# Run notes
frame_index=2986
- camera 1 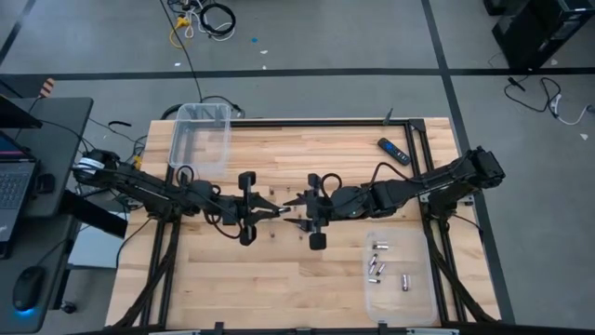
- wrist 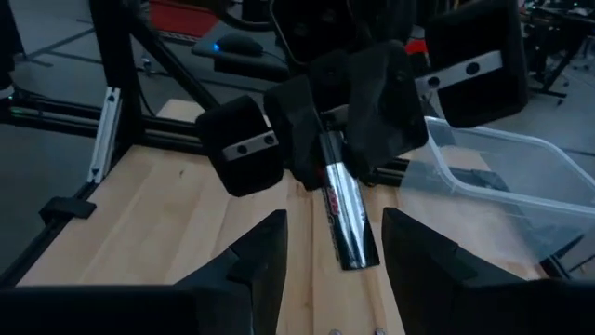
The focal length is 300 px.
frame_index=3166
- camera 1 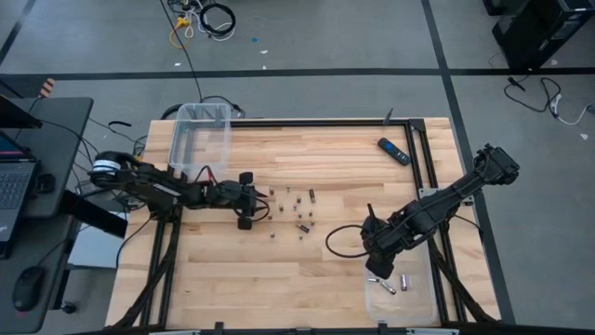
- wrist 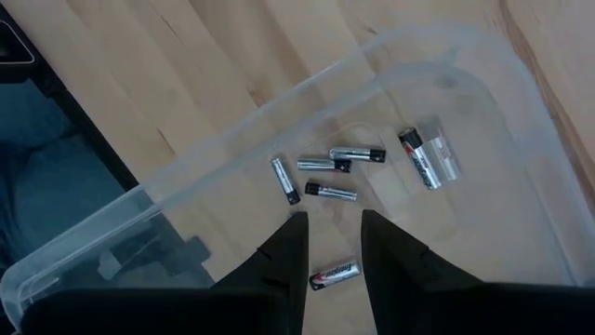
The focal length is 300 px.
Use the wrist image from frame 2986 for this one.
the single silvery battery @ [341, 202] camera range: 102mm
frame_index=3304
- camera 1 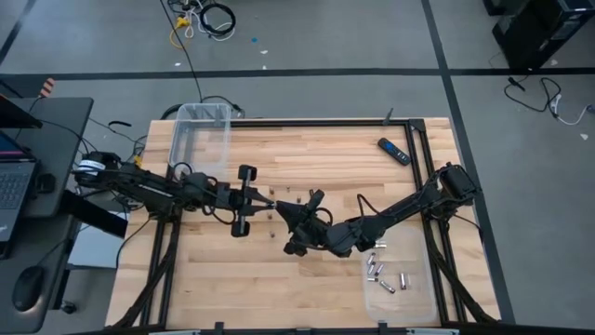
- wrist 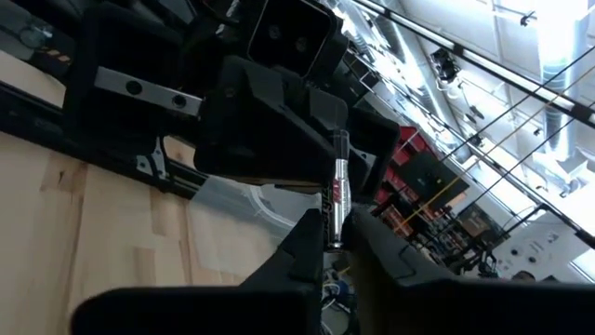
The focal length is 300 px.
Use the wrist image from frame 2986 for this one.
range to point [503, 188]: 593mm
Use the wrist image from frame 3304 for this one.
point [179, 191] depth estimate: 531mm
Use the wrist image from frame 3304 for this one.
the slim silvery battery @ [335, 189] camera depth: 103mm
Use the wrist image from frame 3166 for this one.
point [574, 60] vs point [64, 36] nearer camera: point [574, 60]
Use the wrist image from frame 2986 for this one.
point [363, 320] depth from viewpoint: 371mm
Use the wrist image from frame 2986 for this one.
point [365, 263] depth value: 94mm
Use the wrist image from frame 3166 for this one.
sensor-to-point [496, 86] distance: 211mm
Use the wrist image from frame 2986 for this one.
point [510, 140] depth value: 524mm
